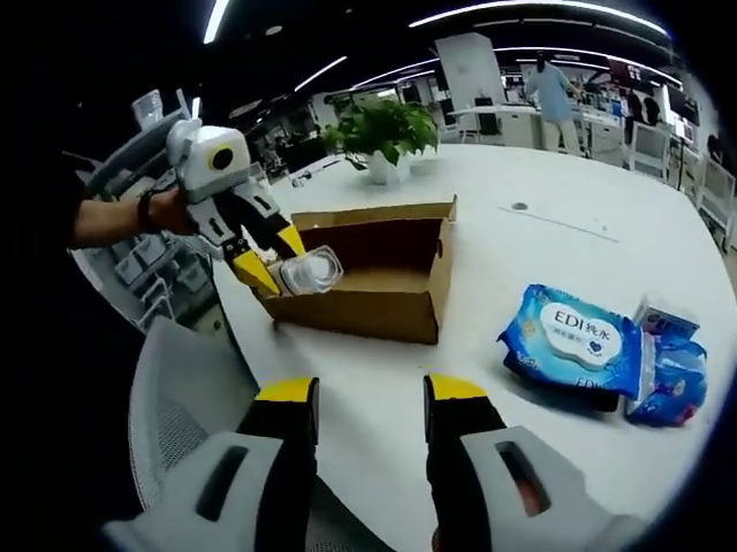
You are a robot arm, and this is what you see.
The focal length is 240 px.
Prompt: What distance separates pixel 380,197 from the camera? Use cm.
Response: From the viewpoint of this photo, pixel 380,197 is 70.4 centimeters away.

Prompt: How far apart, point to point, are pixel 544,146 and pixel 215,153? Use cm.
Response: The distance separating pixel 544,146 and pixel 215,153 is roughly 363.4 centimeters.

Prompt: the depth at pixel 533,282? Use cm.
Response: Pixel 533,282 appears at a camera distance of 29.6 centimeters.

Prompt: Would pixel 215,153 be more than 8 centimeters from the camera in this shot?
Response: yes

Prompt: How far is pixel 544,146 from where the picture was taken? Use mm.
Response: From the viewpoint of this photo, pixel 544,146 is 2304 millimeters away.

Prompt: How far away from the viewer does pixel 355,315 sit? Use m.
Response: Measured from the camera, pixel 355,315 is 0.299 meters away.

